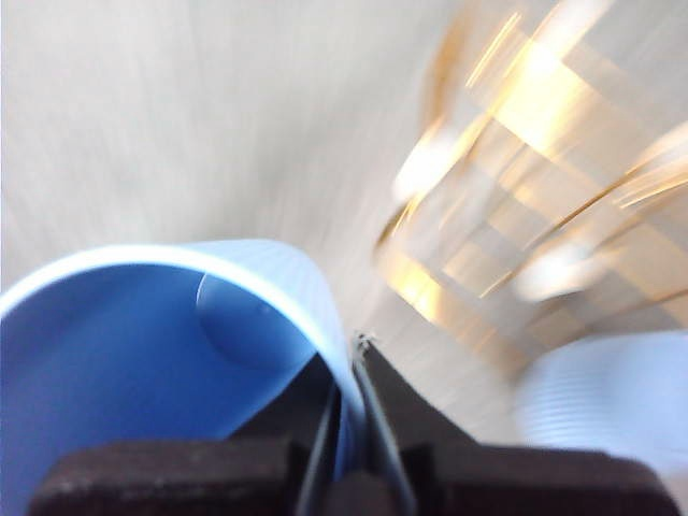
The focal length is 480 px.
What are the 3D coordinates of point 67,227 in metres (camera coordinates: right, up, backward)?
(-0.238, 0.024, -0.407)

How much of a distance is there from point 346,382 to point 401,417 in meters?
0.015

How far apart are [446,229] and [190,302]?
0.234m

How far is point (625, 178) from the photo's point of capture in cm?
38.4

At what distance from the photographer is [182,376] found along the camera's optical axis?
0.611 feet

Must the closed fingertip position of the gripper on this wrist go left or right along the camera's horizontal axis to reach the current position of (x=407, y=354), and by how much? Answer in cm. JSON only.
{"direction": "right", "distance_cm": 4.0}

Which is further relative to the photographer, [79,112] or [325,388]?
[79,112]

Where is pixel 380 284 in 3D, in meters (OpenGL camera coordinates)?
(0.021, -0.022, -0.376)

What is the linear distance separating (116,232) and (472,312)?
0.965 feet

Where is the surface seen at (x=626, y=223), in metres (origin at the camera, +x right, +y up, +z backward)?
(0.211, 0.026, -0.375)

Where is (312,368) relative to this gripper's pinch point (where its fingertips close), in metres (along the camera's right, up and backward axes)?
(-0.010, 0.004, 0.014)

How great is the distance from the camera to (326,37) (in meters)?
0.432

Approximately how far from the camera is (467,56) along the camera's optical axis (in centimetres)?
41.7

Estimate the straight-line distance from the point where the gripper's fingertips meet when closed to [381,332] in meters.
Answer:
0.246

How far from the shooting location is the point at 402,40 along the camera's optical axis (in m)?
0.425

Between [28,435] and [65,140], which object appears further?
[65,140]

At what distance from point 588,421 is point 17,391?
0.242 m

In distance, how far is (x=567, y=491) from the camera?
54 mm

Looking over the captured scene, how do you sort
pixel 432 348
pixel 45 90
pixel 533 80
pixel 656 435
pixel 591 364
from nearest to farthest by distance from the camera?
pixel 656 435 → pixel 591 364 → pixel 432 348 → pixel 533 80 → pixel 45 90

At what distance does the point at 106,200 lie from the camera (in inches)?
16.16

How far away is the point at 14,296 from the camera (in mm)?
112

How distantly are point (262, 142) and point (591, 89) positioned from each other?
0.278 m

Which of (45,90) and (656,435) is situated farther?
(45,90)

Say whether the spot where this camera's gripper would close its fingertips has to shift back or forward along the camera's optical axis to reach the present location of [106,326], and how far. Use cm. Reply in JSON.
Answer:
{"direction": "forward", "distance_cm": 2.6}

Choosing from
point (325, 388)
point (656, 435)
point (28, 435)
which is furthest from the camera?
point (656, 435)

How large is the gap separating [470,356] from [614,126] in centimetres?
22.2

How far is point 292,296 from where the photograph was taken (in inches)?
9.56
